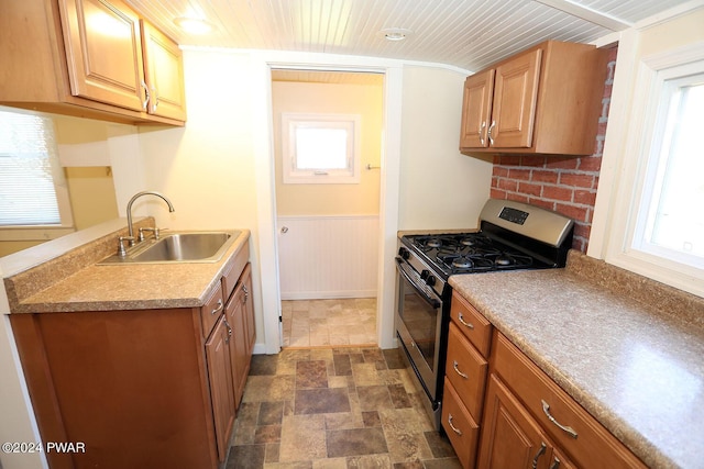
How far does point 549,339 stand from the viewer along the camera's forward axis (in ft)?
3.44

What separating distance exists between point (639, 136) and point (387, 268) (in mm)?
1595

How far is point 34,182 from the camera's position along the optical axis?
251 centimetres

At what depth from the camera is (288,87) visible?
9.95 feet

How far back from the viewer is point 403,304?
7.48 feet

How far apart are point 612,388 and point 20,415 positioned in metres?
1.99

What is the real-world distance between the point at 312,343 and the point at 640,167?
7.61 ft

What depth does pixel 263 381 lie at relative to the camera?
222 cm

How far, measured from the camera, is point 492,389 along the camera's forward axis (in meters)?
1.29

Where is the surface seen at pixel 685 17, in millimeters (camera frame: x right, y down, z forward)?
(1187, -774, 1169)

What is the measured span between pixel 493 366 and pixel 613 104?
4.08ft

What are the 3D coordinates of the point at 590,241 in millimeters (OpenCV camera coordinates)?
(1145, 32, 1581)

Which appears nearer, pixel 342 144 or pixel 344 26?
pixel 344 26

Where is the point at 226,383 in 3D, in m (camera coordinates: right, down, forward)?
(-0.62, 0.74, 1.62)

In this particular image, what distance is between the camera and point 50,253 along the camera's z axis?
4.61 ft

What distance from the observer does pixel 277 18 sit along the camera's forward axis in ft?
5.10

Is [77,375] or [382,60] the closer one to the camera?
[77,375]

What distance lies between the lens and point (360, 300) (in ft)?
11.4

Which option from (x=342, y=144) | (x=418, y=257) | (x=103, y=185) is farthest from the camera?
(x=342, y=144)

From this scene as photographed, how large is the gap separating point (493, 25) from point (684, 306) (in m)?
1.37

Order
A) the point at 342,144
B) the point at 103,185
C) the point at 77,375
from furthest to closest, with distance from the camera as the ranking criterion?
1. the point at 342,144
2. the point at 103,185
3. the point at 77,375

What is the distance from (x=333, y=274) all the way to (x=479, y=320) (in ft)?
7.27

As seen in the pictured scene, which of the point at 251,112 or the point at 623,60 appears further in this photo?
the point at 251,112
